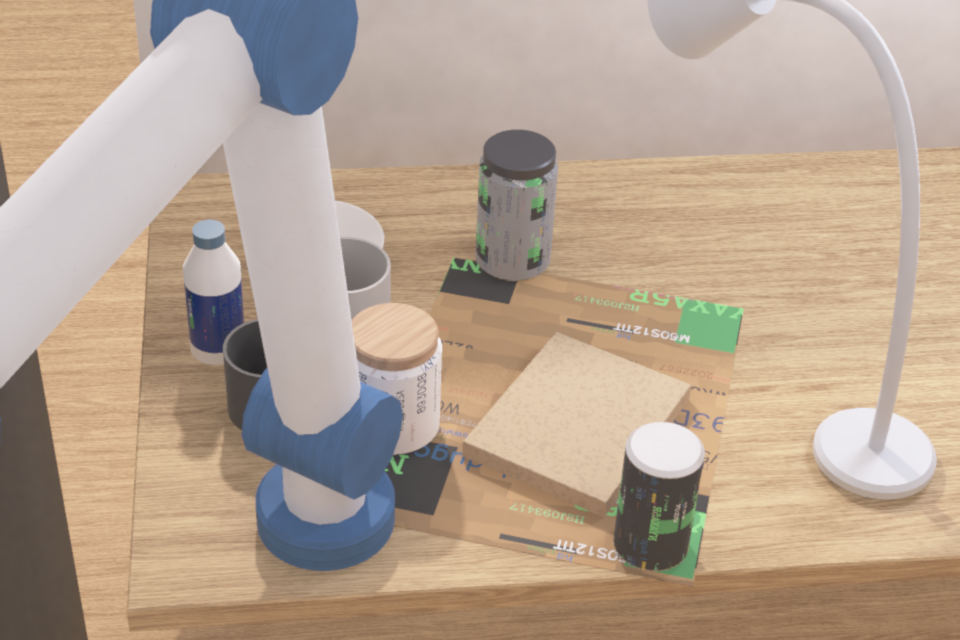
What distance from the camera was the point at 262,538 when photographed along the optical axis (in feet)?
4.702

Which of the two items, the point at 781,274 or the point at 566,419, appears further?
the point at 781,274

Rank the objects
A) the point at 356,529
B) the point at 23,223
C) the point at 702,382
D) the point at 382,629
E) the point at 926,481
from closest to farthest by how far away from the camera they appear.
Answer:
the point at 23,223, the point at 356,529, the point at 926,481, the point at 702,382, the point at 382,629

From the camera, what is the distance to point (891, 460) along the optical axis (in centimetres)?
152.6

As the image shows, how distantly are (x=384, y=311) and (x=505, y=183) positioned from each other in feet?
0.744

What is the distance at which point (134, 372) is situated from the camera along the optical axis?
2.911 meters

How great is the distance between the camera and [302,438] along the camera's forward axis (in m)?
1.344

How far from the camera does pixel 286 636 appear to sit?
247.5cm

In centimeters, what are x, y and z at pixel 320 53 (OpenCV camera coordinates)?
(-10.3, -17.2, 107.1)

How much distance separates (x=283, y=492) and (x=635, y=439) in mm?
310

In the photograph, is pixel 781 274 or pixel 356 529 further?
pixel 781 274

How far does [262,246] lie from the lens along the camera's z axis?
118.9 cm

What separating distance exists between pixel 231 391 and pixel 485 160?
35.3 cm

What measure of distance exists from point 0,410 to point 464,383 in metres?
0.508

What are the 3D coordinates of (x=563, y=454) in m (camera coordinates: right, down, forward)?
(0.076, 0.123, 1.512)

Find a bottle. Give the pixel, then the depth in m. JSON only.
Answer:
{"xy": [211, 292], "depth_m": 1.561}

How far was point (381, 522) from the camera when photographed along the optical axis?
142.1cm

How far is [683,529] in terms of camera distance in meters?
1.406

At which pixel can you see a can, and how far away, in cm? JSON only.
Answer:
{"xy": [658, 496], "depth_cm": 137.1}
